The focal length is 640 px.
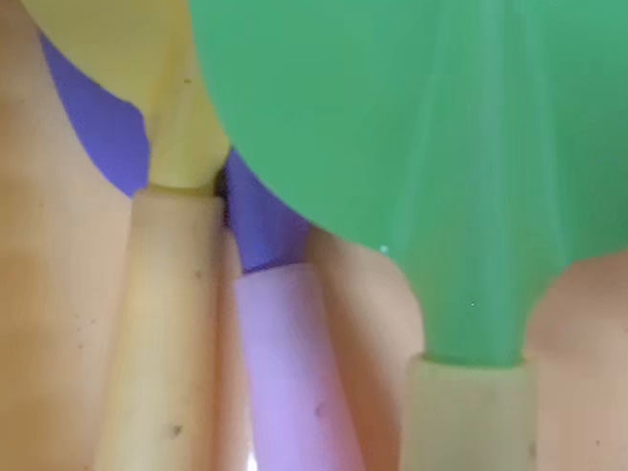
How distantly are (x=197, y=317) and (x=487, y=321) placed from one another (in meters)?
0.07

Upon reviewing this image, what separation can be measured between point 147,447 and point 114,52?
71 millimetres

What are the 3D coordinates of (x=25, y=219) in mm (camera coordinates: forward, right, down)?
(151, -59, -3)

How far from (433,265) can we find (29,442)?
0.372 ft

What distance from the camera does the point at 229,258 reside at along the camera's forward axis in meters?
0.14

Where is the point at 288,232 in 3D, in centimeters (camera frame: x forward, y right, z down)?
(13.3, -0.4, -0.1)

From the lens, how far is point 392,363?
5.56 inches

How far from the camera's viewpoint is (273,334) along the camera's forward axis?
12.9cm

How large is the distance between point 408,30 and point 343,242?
0.07 metres

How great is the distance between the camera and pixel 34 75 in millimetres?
152

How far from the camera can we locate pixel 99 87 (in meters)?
0.14

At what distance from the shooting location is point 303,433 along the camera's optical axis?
12.5 centimetres

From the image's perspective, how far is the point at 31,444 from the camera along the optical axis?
0.15 meters

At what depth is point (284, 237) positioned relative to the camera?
0.13 meters

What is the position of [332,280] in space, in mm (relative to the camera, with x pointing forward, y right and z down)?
(142, 5, 9)

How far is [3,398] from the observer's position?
0.481 feet
